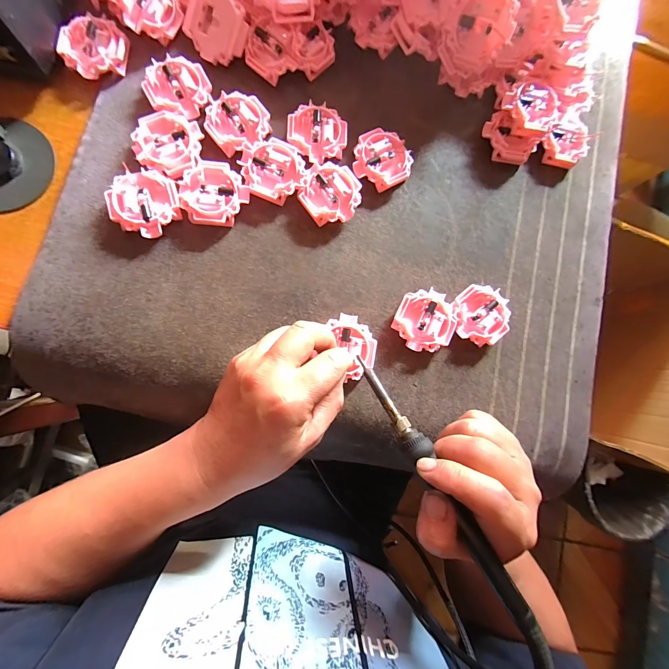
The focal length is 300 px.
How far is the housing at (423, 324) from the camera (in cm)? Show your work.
Endpoints: (391, 322), (456, 322)
True span: about 5.8 cm
Span in pixels = 456 - 391 = 65 px
Distance from the camera = focal length * true span / span in pixels = 300 * 5.8 / 65 = 26.8 cm
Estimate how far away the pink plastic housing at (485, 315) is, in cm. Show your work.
Endpoints: (480, 285), (480, 347)
True span: about 5.6 cm
Span in pixels = 347 - 285 = 62 px
Distance from the camera = focal length * true span / span in pixels = 300 * 5.6 / 62 = 27.1 cm
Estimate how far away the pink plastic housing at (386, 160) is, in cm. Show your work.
Endpoints: (380, 128), (380, 193)
True span: about 6.0 cm
Span in pixels = 193 - 128 = 65 px
Distance from the camera = focal length * true span / span in pixels = 300 * 6.0 / 65 = 27.7 cm
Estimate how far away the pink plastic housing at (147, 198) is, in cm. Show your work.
Endpoints: (105, 202), (179, 202)
True span: about 6.1 cm
Span in pixels = 179 - 105 = 74 px
Distance from the camera = focal length * true span / span in pixels = 300 * 6.1 / 74 = 24.7 cm
